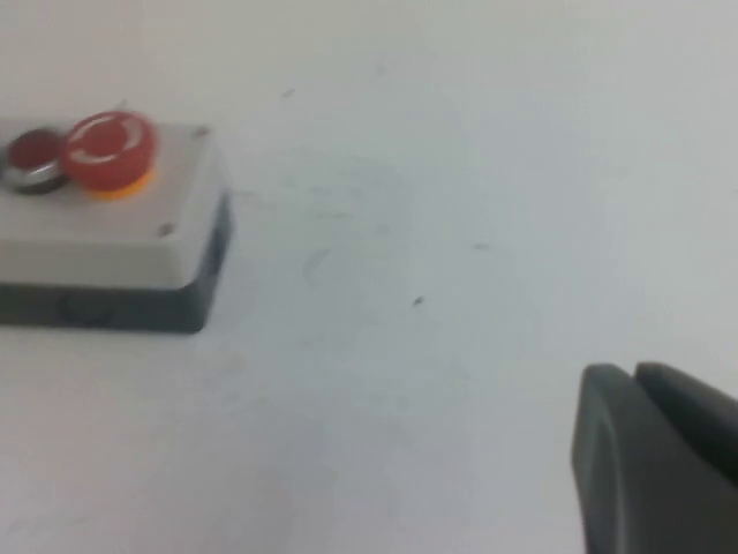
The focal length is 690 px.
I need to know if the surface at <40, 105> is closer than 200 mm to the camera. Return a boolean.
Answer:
false
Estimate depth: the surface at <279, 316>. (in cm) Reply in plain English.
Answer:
The estimated depth of the surface at <279, 316> from the camera is 34.5 cm.
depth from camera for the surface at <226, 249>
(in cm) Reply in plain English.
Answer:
In camera coordinates, the surface at <226, 249> has a depth of 35.6 cm.
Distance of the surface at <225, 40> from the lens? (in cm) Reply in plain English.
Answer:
The surface at <225, 40> lies at roughly 48.9 cm from the camera.
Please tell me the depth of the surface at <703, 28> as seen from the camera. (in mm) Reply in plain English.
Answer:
Looking through the camera, the surface at <703, 28> is about 484 mm away.
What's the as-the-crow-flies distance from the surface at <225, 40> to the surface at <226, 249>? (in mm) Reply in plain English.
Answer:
distance from the surface at <225, 40> to the surface at <226, 249> is roughly 204 mm
